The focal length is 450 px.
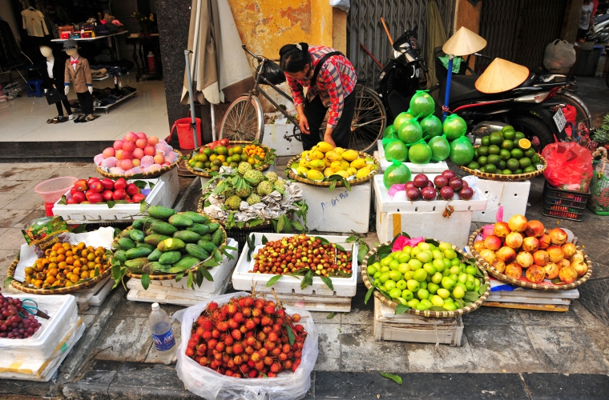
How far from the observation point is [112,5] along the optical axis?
1269 centimetres

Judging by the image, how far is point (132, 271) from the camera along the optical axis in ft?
10.5

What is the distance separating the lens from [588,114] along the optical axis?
5383mm

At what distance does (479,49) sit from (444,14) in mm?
2479

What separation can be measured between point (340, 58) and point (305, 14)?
5.47ft

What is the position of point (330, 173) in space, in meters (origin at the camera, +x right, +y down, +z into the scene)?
(0.24, -0.25, 4.18)

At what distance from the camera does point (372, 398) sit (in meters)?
2.69

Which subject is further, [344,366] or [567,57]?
[567,57]

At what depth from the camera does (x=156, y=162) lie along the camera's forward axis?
4758 millimetres

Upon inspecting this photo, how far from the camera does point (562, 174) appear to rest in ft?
14.3

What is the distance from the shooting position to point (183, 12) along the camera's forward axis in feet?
19.2

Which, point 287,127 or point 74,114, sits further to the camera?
point 74,114

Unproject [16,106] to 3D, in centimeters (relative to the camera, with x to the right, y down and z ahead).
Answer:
(-570, -185, 892)

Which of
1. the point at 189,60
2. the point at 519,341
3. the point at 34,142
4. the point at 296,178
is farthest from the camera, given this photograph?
the point at 34,142

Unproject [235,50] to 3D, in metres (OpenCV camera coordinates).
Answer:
(-0.88, -1.92, 5.77)

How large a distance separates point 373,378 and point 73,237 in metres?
2.77

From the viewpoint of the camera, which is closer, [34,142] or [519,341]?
[519,341]

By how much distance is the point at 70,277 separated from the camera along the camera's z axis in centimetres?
334

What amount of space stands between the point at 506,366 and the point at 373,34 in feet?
15.8

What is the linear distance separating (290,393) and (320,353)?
0.50 meters

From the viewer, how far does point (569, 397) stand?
104 inches

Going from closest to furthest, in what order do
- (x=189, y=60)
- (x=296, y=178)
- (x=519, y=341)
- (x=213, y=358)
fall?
(x=213, y=358) < (x=519, y=341) < (x=296, y=178) < (x=189, y=60)

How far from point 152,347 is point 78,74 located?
6.09 meters
